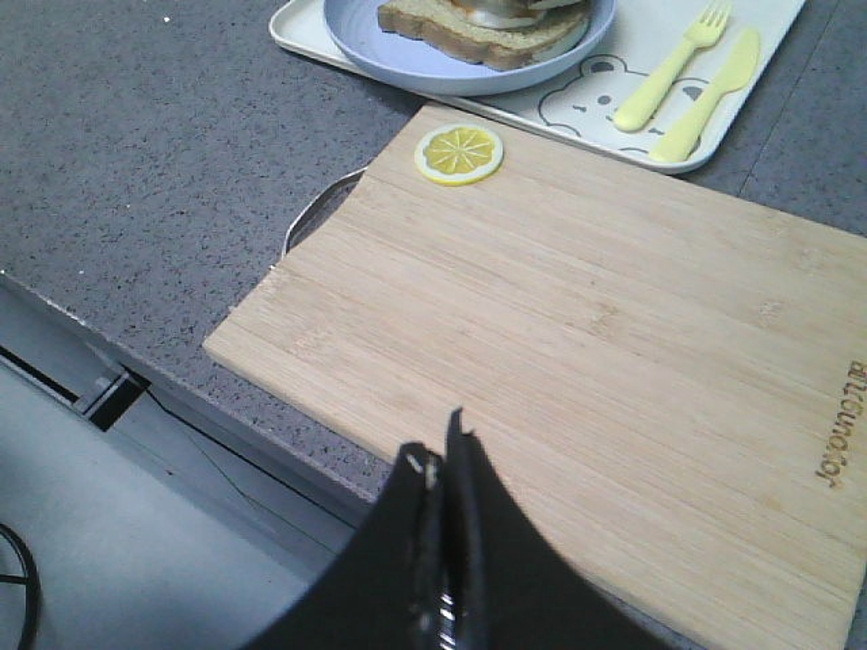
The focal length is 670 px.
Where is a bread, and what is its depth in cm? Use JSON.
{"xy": [438, 23], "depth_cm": 49.5}
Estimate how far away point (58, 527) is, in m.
1.200
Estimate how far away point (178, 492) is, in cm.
122.1
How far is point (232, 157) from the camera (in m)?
0.482
